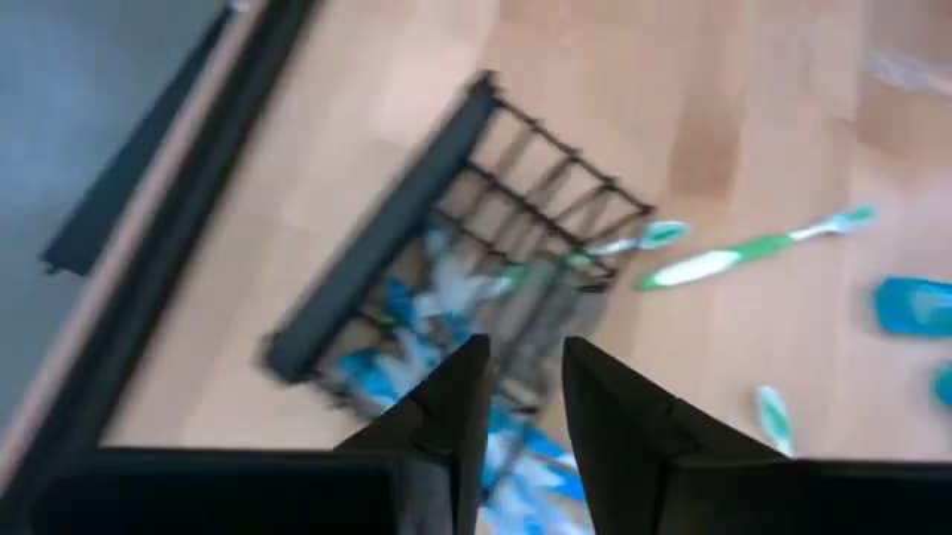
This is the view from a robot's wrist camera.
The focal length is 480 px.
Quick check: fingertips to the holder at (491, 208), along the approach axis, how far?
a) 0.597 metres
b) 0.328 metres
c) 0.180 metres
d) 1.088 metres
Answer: c
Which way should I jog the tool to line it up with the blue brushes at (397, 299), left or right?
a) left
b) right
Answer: a
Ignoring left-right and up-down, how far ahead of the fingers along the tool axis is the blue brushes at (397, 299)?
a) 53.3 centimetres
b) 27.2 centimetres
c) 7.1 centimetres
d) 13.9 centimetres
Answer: d
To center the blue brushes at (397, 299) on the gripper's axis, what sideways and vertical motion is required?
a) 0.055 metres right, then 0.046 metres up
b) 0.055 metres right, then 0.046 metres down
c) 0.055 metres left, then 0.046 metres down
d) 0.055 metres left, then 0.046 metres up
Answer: c
